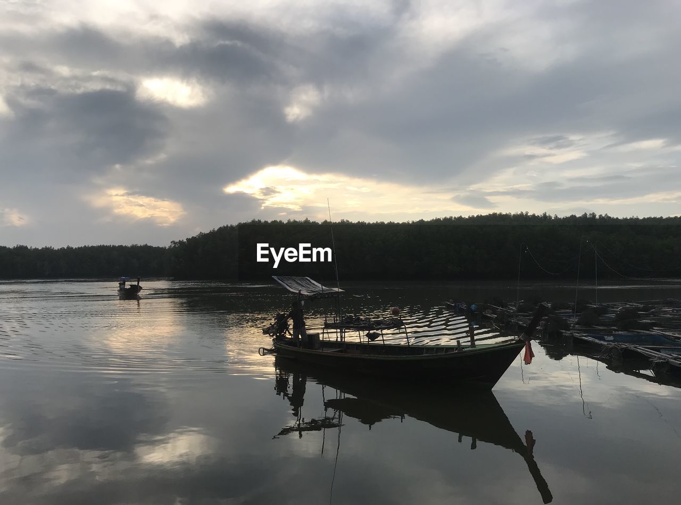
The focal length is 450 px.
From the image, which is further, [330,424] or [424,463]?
[330,424]

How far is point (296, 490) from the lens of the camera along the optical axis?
25.6 ft

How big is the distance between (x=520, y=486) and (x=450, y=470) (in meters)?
1.24

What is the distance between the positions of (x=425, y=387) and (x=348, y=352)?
3143mm

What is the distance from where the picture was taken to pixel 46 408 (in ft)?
40.1

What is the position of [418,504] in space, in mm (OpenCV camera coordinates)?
(1289, 4128, 7336)

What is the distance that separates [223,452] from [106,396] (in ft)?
19.8

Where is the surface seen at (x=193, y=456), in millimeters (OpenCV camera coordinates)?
(-2989, 4136, 9078)

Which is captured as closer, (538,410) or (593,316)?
(538,410)

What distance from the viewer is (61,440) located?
9984mm

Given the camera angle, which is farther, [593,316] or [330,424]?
[593,316]

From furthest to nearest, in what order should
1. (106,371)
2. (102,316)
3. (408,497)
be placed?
(102,316)
(106,371)
(408,497)

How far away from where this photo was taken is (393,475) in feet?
27.2

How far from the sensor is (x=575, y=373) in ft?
50.8

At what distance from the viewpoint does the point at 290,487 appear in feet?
25.9

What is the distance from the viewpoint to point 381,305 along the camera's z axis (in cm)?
3997

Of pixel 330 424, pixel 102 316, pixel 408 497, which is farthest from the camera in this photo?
pixel 102 316

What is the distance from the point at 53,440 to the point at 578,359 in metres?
17.6

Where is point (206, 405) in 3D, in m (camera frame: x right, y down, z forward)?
(-3.67, 4.18, 12.20)

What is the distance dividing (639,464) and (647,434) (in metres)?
1.76

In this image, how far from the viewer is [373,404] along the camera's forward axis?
12.7 metres

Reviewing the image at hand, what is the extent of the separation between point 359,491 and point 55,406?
9.47 m

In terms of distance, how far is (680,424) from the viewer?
1050cm
